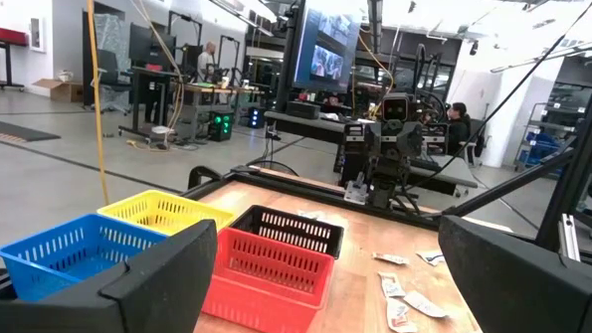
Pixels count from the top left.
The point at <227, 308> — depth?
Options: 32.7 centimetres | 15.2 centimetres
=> 32.7 centimetres
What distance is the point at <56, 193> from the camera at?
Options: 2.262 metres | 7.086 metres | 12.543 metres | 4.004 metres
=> 2.262 metres
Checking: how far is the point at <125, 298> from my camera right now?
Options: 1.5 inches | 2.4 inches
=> 2.4 inches
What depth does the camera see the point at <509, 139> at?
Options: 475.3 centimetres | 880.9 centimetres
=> 475.3 centimetres
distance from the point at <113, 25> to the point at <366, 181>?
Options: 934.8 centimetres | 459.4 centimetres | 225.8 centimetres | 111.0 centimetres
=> 459.4 centimetres
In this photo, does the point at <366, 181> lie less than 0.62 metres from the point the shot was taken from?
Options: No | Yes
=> No
